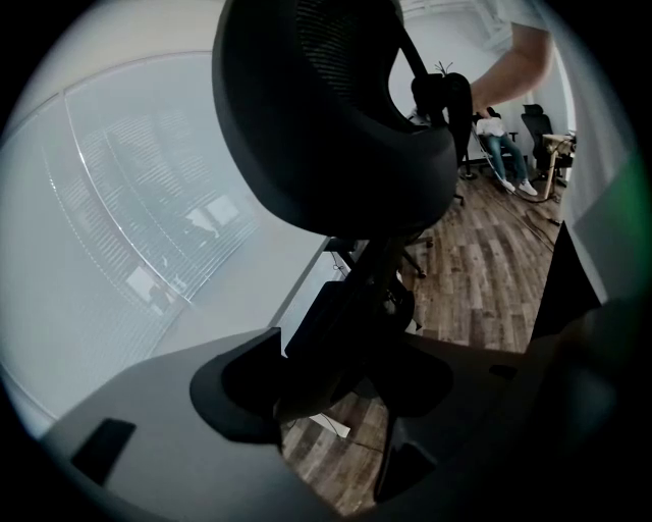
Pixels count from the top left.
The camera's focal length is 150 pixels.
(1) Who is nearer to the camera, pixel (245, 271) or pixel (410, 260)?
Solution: Pixel (245, 271)
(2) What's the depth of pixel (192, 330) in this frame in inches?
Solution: 19.4 inches
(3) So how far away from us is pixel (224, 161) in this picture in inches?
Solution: 28.2 inches
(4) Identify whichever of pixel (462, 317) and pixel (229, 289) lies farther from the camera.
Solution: Pixel (462, 317)
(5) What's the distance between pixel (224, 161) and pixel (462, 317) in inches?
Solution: 69.6 inches
